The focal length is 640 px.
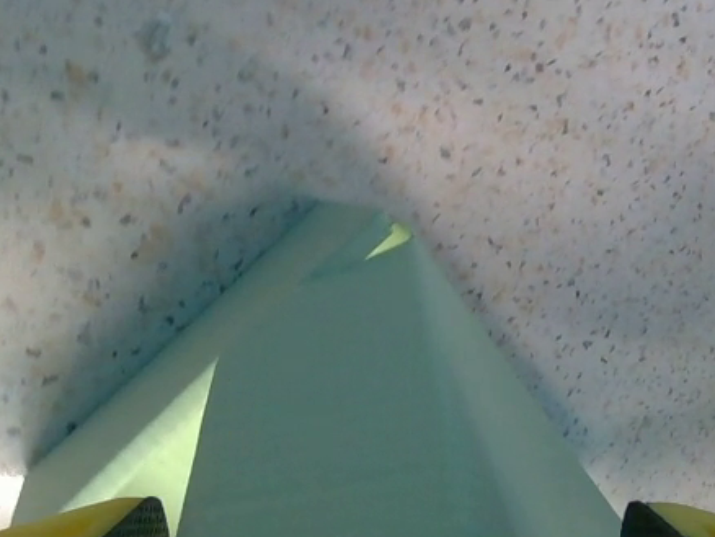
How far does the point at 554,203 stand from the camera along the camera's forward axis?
0.205 metres

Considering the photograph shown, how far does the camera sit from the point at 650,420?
25.1cm

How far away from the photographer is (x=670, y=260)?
234mm

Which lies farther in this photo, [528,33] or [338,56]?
[528,33]

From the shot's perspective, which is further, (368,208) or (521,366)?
(521,366)

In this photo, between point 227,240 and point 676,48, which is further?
point 676,48

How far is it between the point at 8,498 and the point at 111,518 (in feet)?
0.304

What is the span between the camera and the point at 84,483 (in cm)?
13.6

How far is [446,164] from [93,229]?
0.096 meters

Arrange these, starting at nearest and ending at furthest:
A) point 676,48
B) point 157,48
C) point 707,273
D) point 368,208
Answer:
point 157,48, point 368,208, point 676,48, point 707,273

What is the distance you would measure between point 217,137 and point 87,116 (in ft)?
0.095

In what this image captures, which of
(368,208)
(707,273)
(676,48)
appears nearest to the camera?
(368,208)

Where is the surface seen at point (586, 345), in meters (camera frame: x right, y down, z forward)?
(0.083, 0.028, 0.226)

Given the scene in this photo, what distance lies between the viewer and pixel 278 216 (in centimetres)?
16.7

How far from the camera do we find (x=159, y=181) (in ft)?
0.501

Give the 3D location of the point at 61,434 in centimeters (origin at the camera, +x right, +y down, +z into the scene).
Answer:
(-7.2, 4.1, 15.5)

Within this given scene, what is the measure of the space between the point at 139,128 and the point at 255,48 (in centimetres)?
3.3

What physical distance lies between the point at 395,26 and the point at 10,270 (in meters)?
0.111

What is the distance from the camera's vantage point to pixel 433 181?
0.604 feet

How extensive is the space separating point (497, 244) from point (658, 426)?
12.2 centimetres

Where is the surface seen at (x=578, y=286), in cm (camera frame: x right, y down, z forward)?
(7.7, 0.6, 21.7)

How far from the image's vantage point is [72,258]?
14.8 centimetres

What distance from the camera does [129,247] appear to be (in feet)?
0.502
